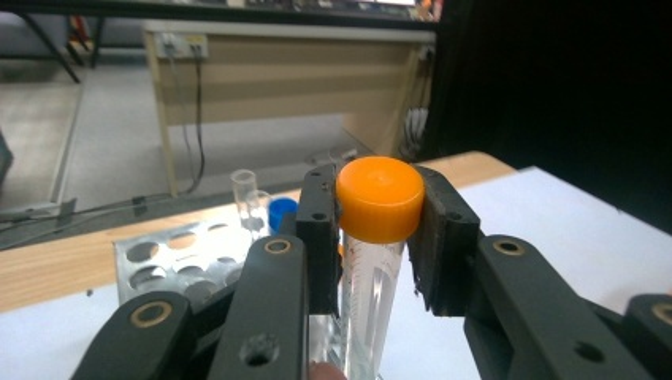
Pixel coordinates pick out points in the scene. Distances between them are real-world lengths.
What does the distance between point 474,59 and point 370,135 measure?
0.883 metres

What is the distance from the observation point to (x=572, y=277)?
339mm

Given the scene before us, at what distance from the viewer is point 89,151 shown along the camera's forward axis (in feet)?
5.959

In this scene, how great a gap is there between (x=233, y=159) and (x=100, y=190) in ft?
2.087

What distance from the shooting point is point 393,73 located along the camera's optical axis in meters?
1.740

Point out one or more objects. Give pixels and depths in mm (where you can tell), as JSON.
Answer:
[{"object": "blue-capped tube", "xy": [282, 212]}, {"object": "perforated metal rack", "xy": [159, 262], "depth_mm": 202}]

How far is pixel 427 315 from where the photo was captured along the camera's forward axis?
28.2cm

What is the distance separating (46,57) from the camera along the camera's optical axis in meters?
2.602

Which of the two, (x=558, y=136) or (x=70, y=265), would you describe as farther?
(x=558, y=136)

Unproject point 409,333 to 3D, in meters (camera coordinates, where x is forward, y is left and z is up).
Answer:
(0.265, -0.057, -0.111)

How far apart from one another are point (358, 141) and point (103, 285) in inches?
80.02

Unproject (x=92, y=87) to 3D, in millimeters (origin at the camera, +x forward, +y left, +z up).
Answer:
(2667, 1897, 801)

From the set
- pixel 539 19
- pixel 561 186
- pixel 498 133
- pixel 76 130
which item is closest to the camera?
pixel 561 186

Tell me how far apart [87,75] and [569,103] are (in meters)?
3.499

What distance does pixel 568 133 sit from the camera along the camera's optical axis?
43.04 inches

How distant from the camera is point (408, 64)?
1732mm

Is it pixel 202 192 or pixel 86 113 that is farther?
pixel 86 113

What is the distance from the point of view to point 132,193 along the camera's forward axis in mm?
1526
